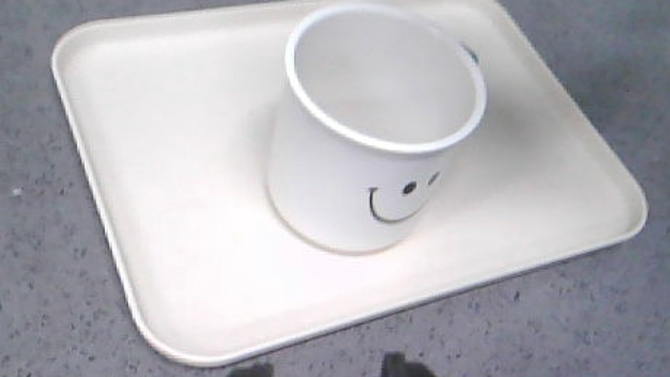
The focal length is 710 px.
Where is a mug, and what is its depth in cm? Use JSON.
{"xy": [382, 99], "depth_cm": 38.6}
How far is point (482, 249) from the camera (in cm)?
39.0
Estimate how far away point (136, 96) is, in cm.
40.3
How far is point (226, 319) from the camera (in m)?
0.33
